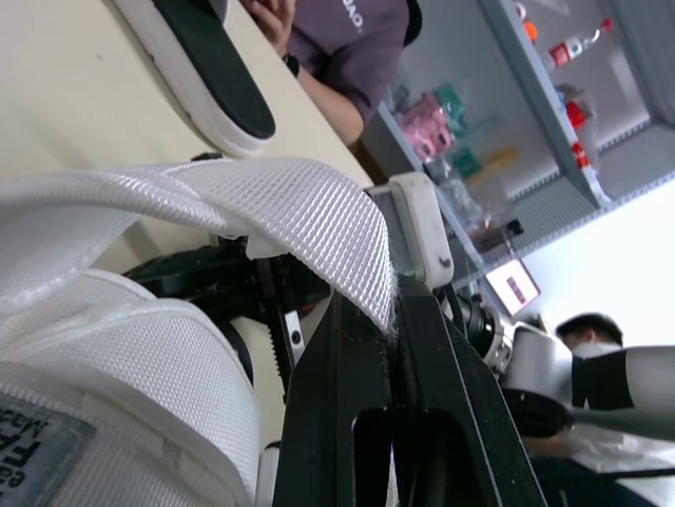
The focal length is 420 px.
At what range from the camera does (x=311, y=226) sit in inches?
2.77

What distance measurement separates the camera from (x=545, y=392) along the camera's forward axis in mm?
309

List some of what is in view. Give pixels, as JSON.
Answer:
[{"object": "white mesh strap", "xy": [264, 212]}]

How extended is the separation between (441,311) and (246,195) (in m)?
0.039

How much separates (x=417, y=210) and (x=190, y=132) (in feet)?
0.652

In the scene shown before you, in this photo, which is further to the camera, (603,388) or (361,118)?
(361,118)

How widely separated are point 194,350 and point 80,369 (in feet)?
0.105

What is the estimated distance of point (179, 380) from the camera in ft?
0.363

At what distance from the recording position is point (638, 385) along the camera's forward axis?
11.45 inches

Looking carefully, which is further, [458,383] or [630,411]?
[630,411]

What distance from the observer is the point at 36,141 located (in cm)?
18.5

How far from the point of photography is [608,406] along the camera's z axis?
0.981ft

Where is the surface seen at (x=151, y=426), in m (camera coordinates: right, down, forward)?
(-0.044, 0.041, 0.097)

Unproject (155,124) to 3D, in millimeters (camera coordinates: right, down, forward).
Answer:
(-116, -83, 263)

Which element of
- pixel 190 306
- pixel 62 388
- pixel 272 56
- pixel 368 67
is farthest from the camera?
pixel 368 67

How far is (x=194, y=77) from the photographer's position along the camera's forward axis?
0.933 ft

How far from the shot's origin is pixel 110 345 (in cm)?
10.1
